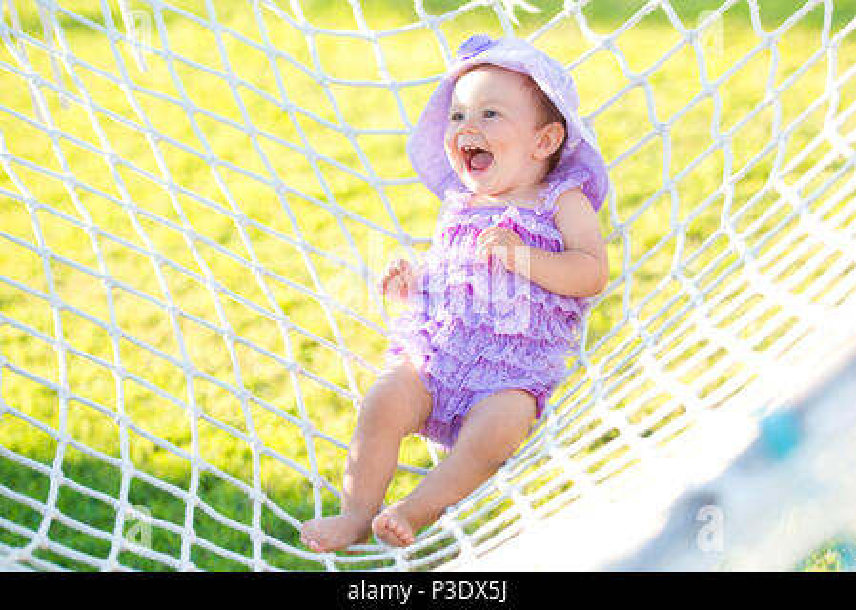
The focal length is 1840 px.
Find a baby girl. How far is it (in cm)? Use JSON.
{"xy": [481, 288], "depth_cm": 244.4}
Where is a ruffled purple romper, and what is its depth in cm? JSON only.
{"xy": [483, 319], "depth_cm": 243.6}
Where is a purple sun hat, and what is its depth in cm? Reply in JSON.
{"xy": [557, 92], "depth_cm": 245.6}
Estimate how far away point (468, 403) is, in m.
2.415
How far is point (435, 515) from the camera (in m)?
2.307
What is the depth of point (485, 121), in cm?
246.5
